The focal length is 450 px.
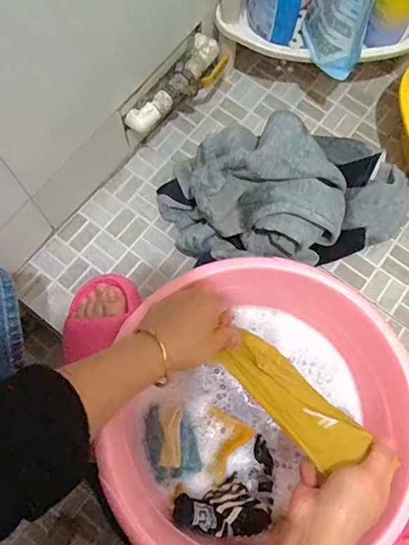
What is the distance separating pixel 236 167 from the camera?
50.2 centimetres

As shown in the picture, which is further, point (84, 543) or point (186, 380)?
point (84, 543)

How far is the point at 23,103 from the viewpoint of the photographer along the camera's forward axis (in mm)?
467

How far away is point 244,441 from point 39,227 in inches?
15.42

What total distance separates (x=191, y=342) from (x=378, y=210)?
1.100 ft

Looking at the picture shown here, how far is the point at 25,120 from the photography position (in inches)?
19.10

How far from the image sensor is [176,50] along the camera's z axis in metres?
0.616

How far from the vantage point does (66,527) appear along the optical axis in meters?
0.659

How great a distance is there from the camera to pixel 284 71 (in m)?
0.721

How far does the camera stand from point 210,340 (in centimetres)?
45.7

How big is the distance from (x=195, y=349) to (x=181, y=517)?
0.631ft

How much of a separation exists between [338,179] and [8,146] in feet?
1.256

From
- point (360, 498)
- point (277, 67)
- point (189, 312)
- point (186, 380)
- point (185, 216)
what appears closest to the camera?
point (360, 498)

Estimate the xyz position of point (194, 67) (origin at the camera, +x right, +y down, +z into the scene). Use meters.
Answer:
(-0.014, -0.284, 0.628)

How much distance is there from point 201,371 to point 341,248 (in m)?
0.257

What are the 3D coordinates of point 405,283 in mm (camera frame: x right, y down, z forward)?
(287, 16, 638)

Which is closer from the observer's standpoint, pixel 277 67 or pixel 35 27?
pixel 35 27

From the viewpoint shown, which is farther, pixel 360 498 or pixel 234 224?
pixel 234 224

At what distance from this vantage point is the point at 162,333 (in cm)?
43.8

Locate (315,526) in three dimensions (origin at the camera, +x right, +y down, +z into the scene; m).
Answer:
(0.091, 0.209, 0.367)

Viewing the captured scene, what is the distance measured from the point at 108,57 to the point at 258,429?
18.90 inches

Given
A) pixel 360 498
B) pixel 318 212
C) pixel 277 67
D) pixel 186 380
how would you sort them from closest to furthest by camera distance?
pixel 360 498 < pixel 318 212 < pixel 186 380 < pixel 277 67

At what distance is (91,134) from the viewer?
583mm
